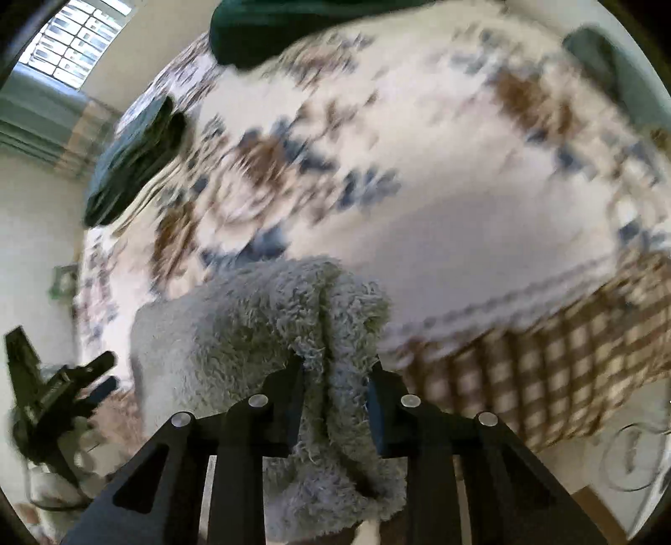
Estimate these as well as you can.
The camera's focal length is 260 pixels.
How far do you reckon pixel (282, 382) is from pixel (353, 410) in cm? Roughly is fine. 3 centimetres.
How far do you reckon pixel (229, 369) is from pixel (322, 367) in cm? Roughly is fine. 6 centimetres.
How far do you reckon pixel (304, 319) is from pixel (183, 134) in cm? Roughly is fine. 60 centimetres.
What's the camera's distance to pixel (353, 410) in cm? Roughly is fine. 9 centimetres.
Can you tell me which is farther away, pixel (183, 134) or pixel (282, 382)? Pixel (183, 134).
At what distance from the camera does pixel (229, 369) appear in cm? Roughly is fine. 12 centimetres.
Could you estimate how far pixel (322, 367) is from the camera in cm? Roughly is fine. 10 centimetres.
Depth reading at pixel (304, 319) in cm? Roughly is fine. 10 centimetres.
